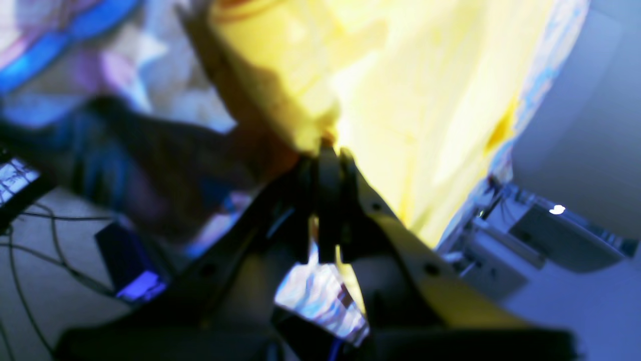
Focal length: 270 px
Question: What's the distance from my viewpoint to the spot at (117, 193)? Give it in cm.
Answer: Estimated at 10.1 centimeters.

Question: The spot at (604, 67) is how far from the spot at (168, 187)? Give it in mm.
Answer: Approximately 925 millimeters.

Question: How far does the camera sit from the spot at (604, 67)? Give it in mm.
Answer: 624 millimeters, roughly.

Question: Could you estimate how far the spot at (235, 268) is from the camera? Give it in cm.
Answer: About 6.6 centimeters from the camera.

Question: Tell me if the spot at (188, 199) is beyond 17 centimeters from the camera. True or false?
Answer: False.

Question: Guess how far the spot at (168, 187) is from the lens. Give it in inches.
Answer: It's about 4.3 inches away.

